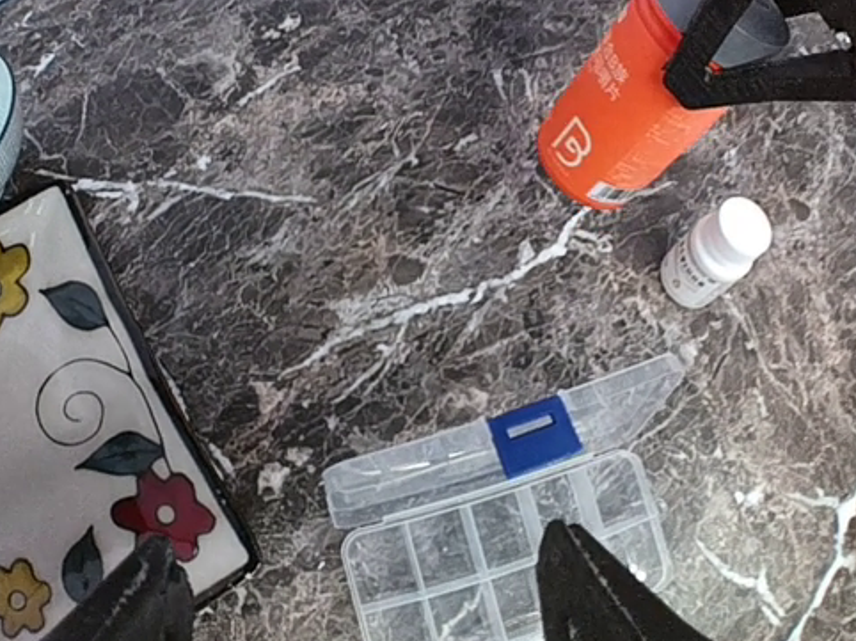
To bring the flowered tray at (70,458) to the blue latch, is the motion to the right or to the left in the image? Right
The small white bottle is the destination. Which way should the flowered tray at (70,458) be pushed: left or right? Right
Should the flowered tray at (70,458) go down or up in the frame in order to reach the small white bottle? Up
